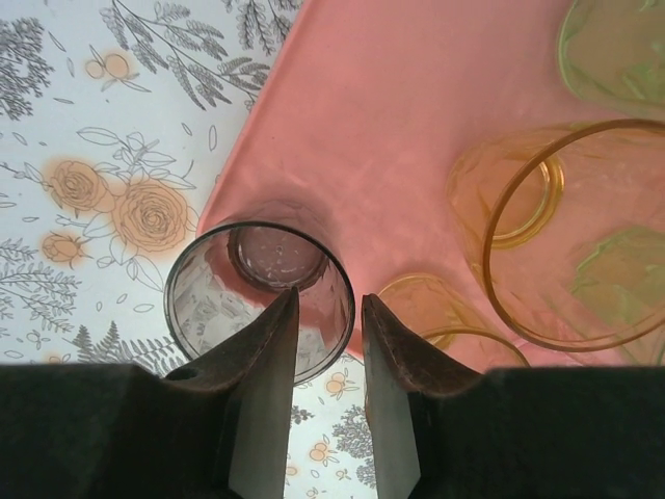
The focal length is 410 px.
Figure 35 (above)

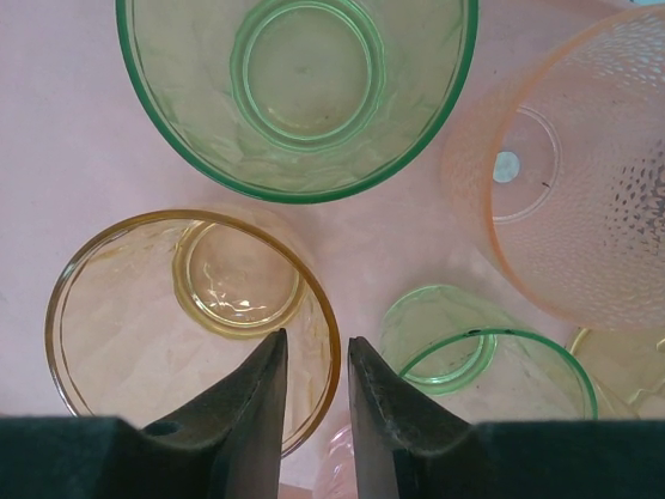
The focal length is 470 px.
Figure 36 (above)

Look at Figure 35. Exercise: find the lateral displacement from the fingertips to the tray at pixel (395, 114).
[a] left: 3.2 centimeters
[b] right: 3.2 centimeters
[b]
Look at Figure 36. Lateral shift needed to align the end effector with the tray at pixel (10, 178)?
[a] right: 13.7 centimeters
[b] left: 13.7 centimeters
[b]
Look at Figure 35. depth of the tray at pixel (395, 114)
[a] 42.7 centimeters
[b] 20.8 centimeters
[b]
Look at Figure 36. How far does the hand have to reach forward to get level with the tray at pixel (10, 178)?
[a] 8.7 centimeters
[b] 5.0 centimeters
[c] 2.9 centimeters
[a]
